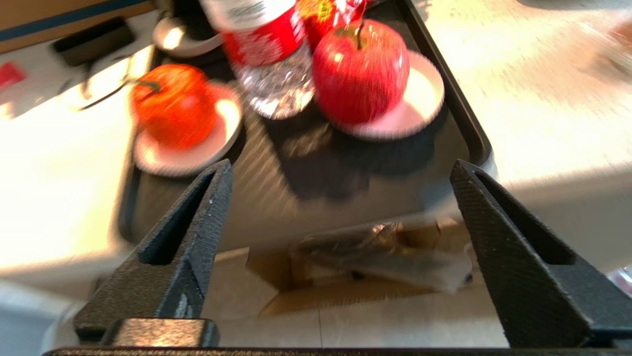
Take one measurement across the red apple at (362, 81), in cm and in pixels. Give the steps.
Actual span: about 7.8 cm
Endpoints: (353, 22), (369, 121)
Span in the image = sqrt((369 - 353)^2 + (121 - 22)^2) = 100 px
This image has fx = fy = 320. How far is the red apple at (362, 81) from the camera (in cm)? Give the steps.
Distance = focal length * actual span / span in the image = 320 * 7.8 / 100 = 25.0 cm
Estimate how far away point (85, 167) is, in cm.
33.6
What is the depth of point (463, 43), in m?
0.31
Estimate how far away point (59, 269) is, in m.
0.28
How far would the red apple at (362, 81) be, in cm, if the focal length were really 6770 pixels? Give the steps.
Distance = focal length * actual span / span in the image = 6770 * 7.8 / 100 = 528.1 cm
